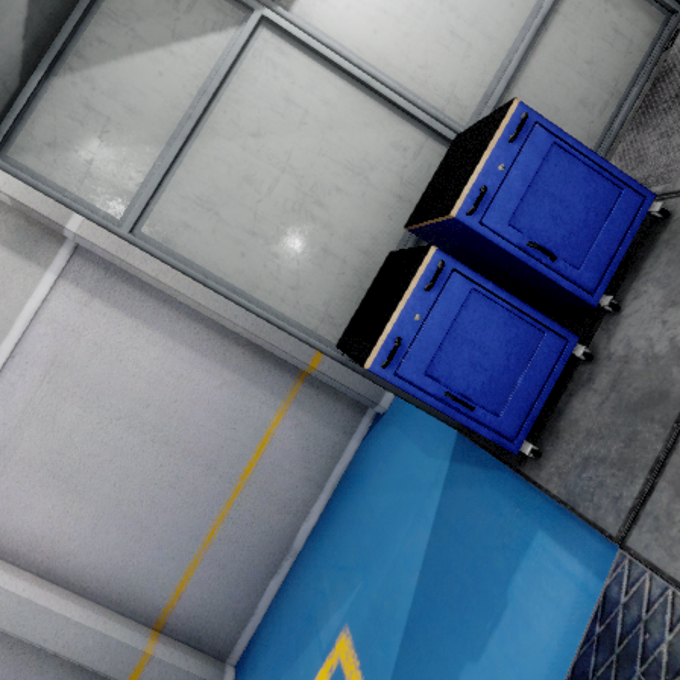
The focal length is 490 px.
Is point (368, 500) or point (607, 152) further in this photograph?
point (368, 500)

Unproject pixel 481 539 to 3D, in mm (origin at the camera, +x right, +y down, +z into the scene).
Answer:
(932, 1307, 3506)

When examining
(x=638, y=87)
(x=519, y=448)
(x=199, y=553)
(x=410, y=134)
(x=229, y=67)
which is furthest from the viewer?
(x=199, y=553)

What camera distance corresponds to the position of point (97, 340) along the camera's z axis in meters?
5.34

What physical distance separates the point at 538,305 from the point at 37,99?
3.96m

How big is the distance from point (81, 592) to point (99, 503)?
1.02 meters

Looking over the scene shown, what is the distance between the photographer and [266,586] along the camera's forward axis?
20.1 feet

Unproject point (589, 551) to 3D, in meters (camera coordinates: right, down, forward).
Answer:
(1.28, 1.07, 2.76)

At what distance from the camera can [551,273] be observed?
9.61ft

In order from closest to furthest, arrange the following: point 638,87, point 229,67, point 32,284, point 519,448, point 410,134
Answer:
point 519,448
point 229,67
point 410,134
point 638,87
point 32,284

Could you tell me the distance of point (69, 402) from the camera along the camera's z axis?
17.6 ft

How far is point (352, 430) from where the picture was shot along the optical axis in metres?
6.09

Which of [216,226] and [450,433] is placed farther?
[450,433]

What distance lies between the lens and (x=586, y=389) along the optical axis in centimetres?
299

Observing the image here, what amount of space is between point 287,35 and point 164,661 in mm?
6463

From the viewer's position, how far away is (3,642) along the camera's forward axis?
5592 mm

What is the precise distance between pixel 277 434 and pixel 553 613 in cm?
365

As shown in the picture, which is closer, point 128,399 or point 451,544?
point 451,544

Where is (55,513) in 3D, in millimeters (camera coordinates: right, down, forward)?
(-3200, 1912, 5513)

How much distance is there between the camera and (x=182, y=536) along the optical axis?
19.2ft

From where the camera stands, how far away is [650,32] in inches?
156

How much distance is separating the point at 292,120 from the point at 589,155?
6.62 feet

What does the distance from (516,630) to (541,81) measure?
151 inches
